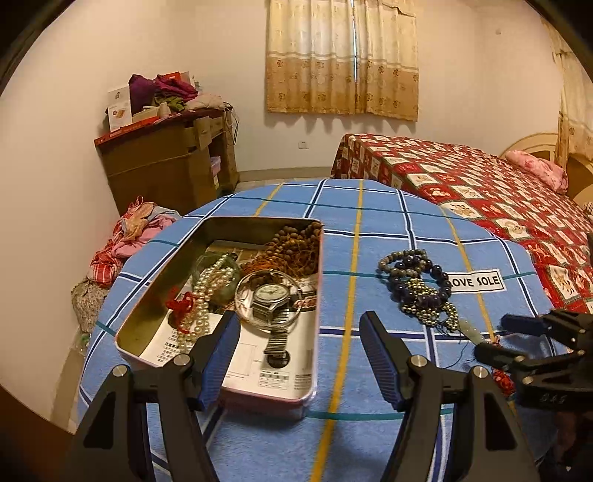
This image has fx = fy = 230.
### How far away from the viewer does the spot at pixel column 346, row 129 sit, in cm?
approx. 194.7 centimetres

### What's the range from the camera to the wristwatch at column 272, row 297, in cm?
approx. 20.3 centimetres

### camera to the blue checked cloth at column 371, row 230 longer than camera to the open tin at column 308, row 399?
yes

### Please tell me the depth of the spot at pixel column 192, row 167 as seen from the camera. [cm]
approx. 101.4 centimetres

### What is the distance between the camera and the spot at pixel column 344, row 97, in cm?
approx. 168.0 centimetres

